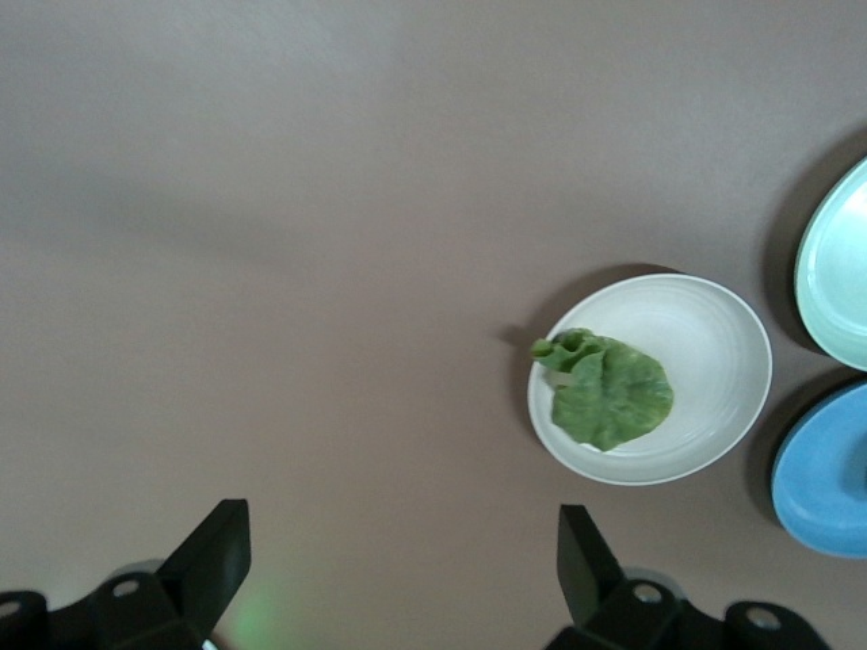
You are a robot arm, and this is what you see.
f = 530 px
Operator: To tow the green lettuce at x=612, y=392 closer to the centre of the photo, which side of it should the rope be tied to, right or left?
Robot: left
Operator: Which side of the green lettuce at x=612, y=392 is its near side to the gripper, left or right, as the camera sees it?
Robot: left
